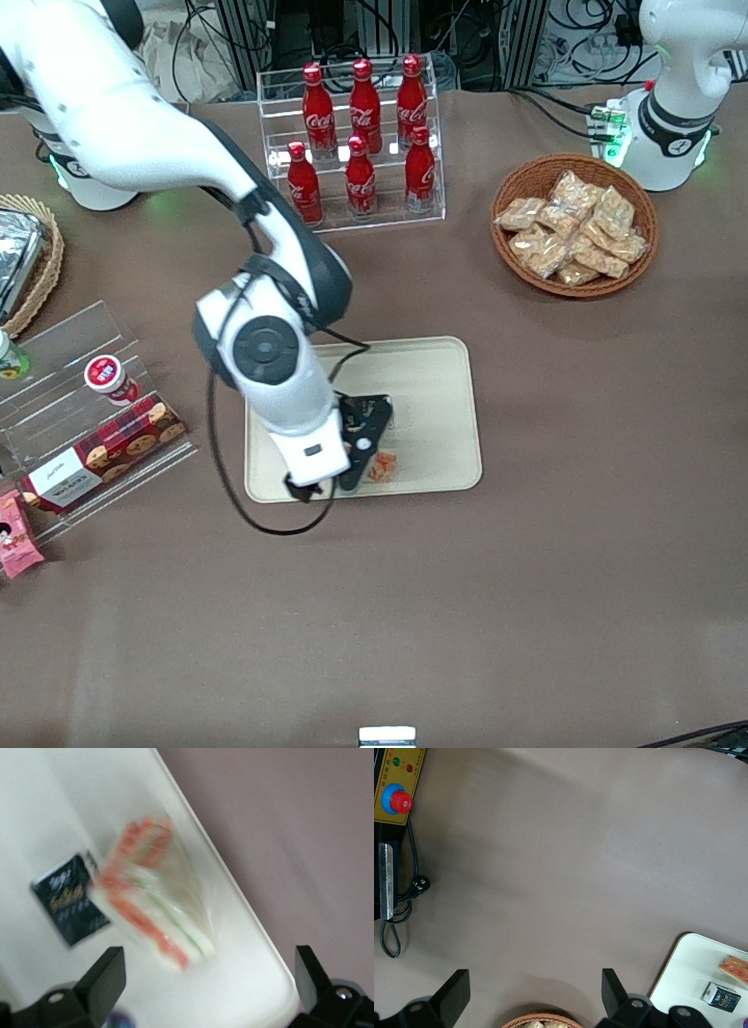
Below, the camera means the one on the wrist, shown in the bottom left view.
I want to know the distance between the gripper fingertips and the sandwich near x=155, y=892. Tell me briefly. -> Something like 7.4 centimeters.
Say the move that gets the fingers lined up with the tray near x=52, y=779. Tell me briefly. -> Go 16.7 centimeters left and 10.2 centimeters up.
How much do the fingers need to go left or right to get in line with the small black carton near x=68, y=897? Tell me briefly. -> It comes to 13.7 centimeters left.
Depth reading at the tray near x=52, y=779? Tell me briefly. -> It's about 28.7 centimeters away.
